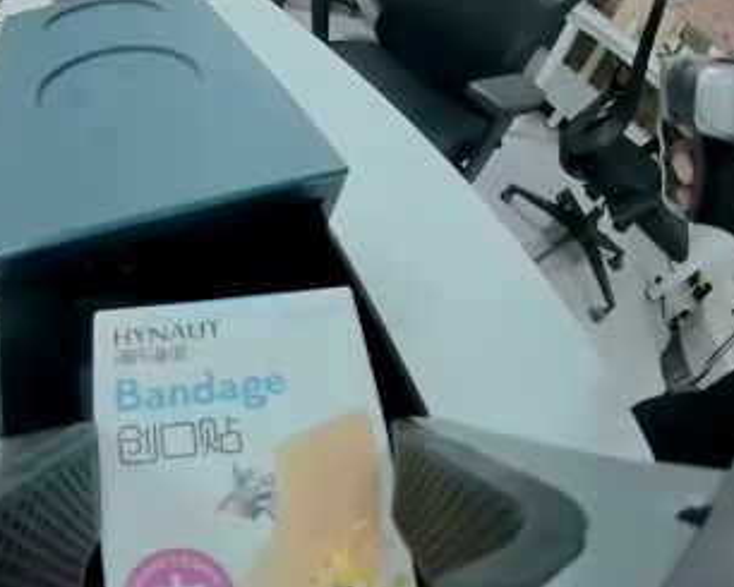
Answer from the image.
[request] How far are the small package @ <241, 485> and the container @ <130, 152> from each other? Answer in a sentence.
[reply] From the small package @ <241, 485> to the container @ <130, 152> it is 11.6 cm.
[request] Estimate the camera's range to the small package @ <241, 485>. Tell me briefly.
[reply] The depth at the small package @ <241, 485> is 8.1 cm.
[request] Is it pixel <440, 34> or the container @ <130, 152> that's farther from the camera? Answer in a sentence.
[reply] Given pixel <440, 34> and the container @ <130, 152>, the farther one from the lens is pixel <440, 34>.
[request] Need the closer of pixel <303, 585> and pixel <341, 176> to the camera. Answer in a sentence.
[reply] Between pixel <303, 585> and pixel <341, 176>, the one that comes first in depth is pixel <303, 585>.
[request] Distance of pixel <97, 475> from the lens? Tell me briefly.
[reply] The depth at pixel <97, 475> is 6.7 cm.
